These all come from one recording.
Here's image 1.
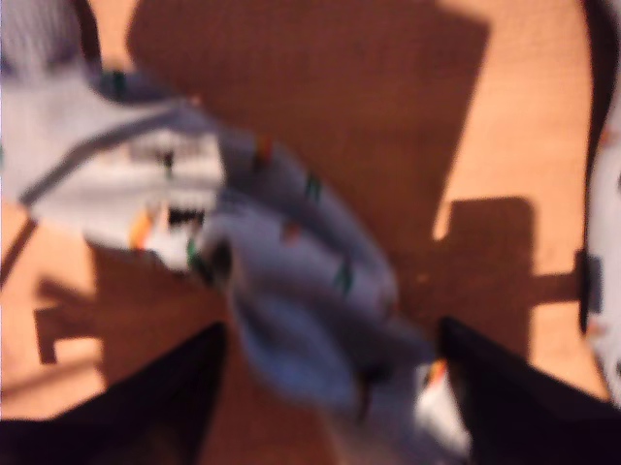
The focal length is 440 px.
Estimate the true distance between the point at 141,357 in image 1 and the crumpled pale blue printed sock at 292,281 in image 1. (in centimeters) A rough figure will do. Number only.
8
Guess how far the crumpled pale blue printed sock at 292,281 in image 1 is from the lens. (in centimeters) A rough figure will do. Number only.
10
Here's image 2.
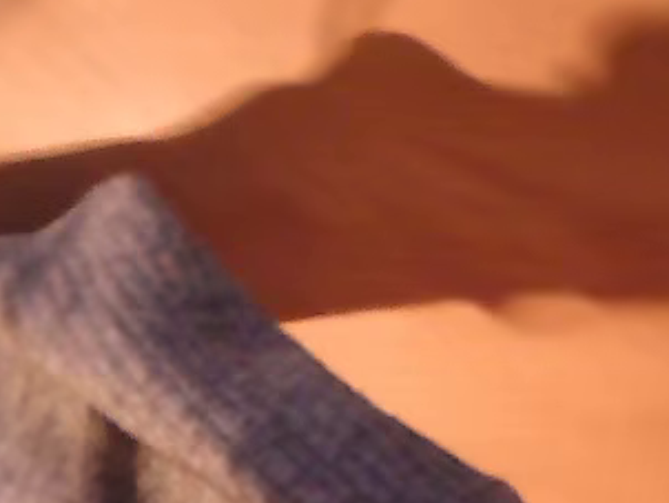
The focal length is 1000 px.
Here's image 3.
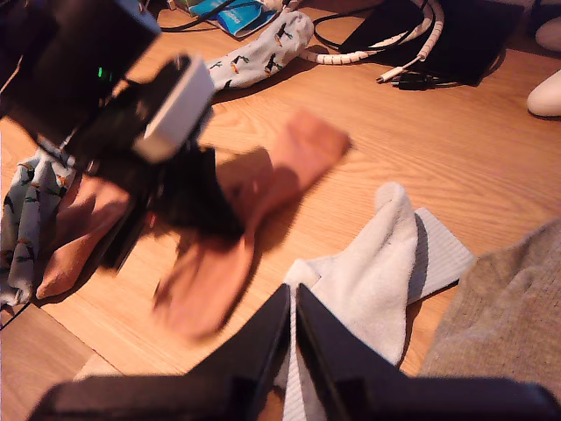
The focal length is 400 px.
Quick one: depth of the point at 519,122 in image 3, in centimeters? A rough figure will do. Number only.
41
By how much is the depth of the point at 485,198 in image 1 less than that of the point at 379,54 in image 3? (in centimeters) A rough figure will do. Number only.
35
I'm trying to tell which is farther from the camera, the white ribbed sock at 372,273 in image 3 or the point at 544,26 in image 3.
point at 544,26 in image 3
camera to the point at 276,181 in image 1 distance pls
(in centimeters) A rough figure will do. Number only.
12
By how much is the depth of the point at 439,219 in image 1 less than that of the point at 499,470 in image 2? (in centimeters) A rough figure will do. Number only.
10
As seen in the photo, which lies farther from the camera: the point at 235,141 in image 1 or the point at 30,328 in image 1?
point at 30,328 in image 1
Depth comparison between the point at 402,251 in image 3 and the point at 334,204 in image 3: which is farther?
point at 334,204 in image 3
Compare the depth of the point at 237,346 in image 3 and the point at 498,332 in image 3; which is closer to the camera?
point at 237,346 in image 3
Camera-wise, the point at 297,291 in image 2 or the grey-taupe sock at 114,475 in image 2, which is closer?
grey-taupe sock at 114,475 in image 2
